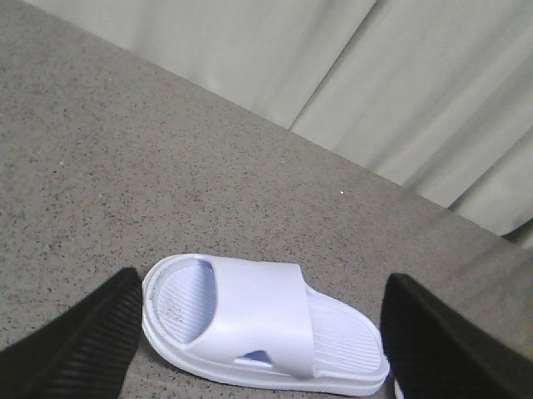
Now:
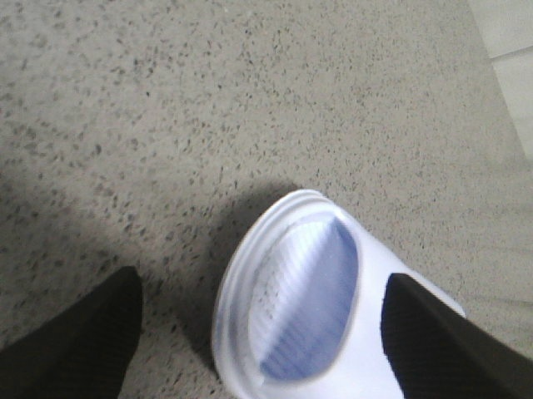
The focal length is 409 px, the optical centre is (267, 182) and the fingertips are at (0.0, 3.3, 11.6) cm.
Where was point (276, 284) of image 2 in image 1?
[176, 304]
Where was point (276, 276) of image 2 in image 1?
[172, 300]
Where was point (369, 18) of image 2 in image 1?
[178, 158]
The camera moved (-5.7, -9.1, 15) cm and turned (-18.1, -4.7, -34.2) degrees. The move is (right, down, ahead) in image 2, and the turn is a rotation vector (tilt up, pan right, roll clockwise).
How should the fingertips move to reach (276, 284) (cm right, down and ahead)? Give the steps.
In image 1: (176, 304)
Lens distortion: small
Corrected for the turn = (176, 304) rotated by (18.1, 4.7, 34.2) degrees = (197, 119)
Parallax in y = 119 - 284 = -165 px
Pixels from centre = 119 - 182 = -63 px
Depth = (focal length · move down - pixels from centre · move ahead) / parallax = (409 · (-9.1) - (-63) · 15) / (-165) = (-3721.9 - (-945)) / (-165) = -2776.9 / (-165) = 16.8 cm
Right of the camera = (x - centre x) · depth / focal length = (276 - 267) · 16.8 / 409 = 0.4 cm
Down from the camera = (y - centre y) · depth / focal length = (284 - 182) · 16.8 / 409 = 4.2 cm
Offset = (right, down, depth) - fingertips = (0.4, 4.2, 16.8) - (0.0, 3.3, 11.6) = (0.4, 0.9, 5.2) cm
Between the fingers? no
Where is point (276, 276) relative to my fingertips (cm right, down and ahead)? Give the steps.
In image 1: (172, 300)
Lens distortion: small
Corrected for the turn = (172, 300) rotated by (18.1, 4.7, 34.2) degrees = (196, 113)
Parallax in y = 113 - 276 = -163 px
Pixels from centre = 113 - 182 = -69 px
Depth = (focal length · move down - pixels from centre · move ahead) / parallax = (409 · (-9.1) - (-69) · 15) / (-163) = (-3721.9 - (-1035)) / (-163) = -2686.9 / (-163) = 16.5 cm
Right of the camera = (x - centre x) · depth / focal length = (276 - 267) · 16.5 / 409 = 0.4 cm
Down from the camera = (y - centre y) · depth / focal length = (276 - 182) · 16.5 / 409 = 3.8 cm
Offset = (right, down, depth) - fingertips = (0.4, 3.8, 16.5) - (0.0, 3.3, 11.6) = (0.4, 0.5, 4.9) cm
Between the fingers? no
